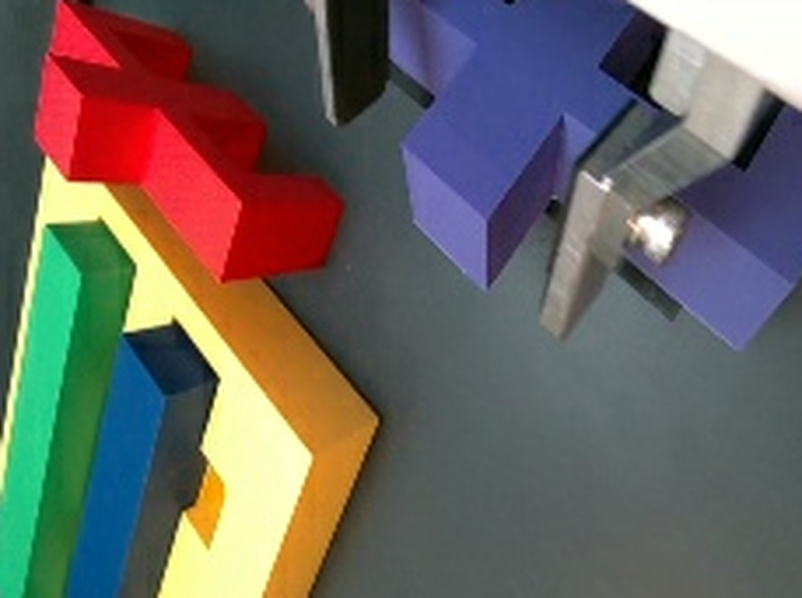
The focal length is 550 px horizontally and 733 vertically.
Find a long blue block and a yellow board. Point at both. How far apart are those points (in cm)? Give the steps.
Long blue block: pixel (148, 466), depth ≈ 25.0 cm
Yellow board: pixel (288, 438), depth ≈ 23.9 cm
Difference across the image ≈ 6.8 cm
Depth difference = 25.0 − 23.9 = 1.1 cm
Straight-line distance = √(difference across the image² + depth difference²) = √(6.8² + 1.1²) = 6.9 cm
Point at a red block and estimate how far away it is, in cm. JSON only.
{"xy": [117, 106], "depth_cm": 23.2}
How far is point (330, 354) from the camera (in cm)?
29.3
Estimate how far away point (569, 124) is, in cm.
14.9
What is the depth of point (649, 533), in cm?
21.6
